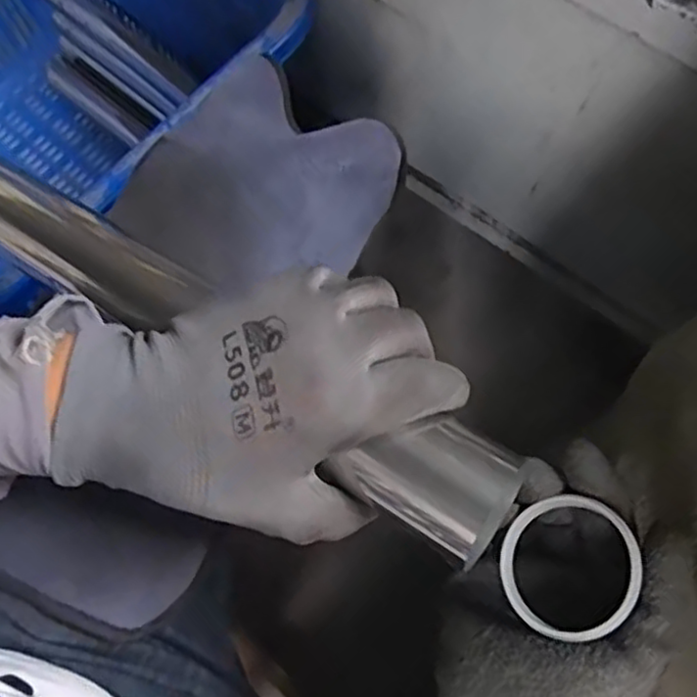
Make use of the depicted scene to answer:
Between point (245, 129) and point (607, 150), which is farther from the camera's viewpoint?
point (607, 150)

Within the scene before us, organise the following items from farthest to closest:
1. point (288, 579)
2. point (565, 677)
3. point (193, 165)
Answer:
1. point (288, 579)
2. point (193, 165)
3. point (565, 677)

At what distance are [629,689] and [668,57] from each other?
0.426 metres

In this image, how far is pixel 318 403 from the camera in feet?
0.834

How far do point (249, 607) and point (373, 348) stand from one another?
26.53 inches

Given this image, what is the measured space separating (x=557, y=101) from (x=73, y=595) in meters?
0.532

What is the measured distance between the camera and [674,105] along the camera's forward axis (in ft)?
1.710

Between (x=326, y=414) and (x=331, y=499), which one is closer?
(x=326, y=414)

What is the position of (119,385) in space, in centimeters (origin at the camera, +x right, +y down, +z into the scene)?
(-8.9, 1.4, 26.5)

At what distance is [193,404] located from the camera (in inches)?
10.13

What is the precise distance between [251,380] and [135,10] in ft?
2.688

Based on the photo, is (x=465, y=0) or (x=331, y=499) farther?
(x=465, y=0)

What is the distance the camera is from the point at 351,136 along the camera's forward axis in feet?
1.473

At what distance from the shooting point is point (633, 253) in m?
0.673

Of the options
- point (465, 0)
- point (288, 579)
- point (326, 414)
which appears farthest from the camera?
point (288, 579)

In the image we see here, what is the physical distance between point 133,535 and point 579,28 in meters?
0.486

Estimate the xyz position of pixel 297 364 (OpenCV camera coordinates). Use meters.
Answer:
(-0.020, 0.006, 0.259)

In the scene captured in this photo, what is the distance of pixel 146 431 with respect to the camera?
0.263 meters

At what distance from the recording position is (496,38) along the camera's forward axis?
57.7 centimetres

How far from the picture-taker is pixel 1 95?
98.7 centimetres

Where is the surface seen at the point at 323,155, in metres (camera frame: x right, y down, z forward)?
(-0.016, -0.124, 0.433)

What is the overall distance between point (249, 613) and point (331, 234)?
56.9 centimetres

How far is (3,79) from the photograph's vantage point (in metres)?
0.983
